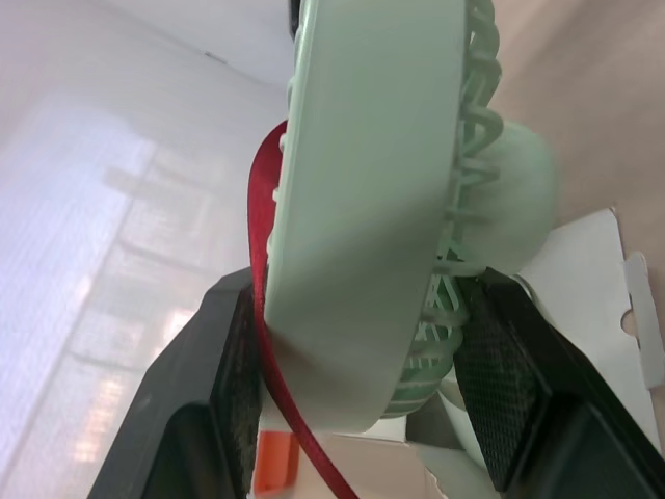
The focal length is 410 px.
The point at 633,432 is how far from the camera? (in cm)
5.8 centimetres

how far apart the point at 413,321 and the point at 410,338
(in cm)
0.3 centimetres

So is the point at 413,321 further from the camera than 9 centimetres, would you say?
no

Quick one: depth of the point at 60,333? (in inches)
26.2 inches

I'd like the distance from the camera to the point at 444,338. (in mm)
78 millimetres

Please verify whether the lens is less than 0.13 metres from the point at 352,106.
yes

